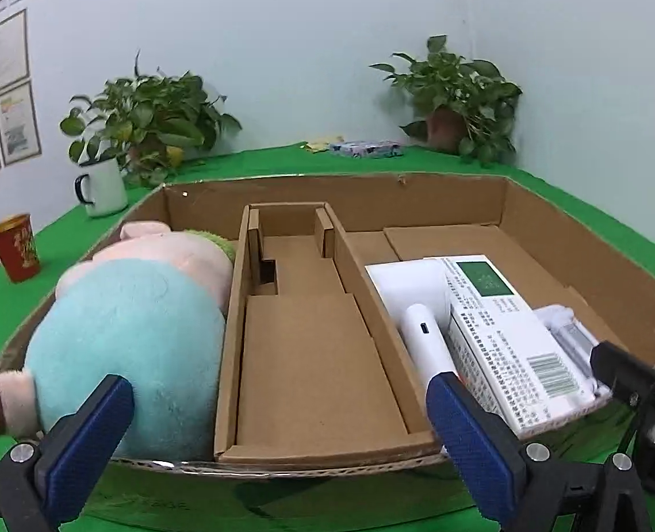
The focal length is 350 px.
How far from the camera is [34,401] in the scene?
91mm

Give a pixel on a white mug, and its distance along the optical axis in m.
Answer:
(100, 187), 0.556 m

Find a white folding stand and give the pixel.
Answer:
[566, 328]

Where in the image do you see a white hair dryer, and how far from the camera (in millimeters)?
(417, 311), 217 millimeters

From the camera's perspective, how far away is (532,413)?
0.143 metres

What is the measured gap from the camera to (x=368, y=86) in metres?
1.089

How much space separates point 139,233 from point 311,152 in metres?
0.845

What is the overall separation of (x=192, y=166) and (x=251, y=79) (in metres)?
0.372

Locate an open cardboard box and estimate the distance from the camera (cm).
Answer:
[279, 495], 10.2 cm

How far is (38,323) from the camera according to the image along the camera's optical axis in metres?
0.135

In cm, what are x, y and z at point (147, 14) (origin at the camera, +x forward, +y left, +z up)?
(86.0, 57.2, 86.9)

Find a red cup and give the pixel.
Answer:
[14, 248]

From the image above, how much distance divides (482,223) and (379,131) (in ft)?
2.715

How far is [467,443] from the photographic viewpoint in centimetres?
8.3

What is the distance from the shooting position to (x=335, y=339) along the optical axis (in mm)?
185

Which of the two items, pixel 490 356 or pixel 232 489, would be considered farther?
pixel 490 356

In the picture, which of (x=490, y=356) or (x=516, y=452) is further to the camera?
(x=490, y=356)

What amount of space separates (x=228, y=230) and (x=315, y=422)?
32.7cm

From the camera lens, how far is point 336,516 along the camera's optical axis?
0.389 ft

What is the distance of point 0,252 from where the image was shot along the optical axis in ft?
1.061

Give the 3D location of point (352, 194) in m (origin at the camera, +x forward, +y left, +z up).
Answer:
(0.418, -0.031, 0.086)

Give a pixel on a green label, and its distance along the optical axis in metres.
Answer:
[485,279], 0.255 metres
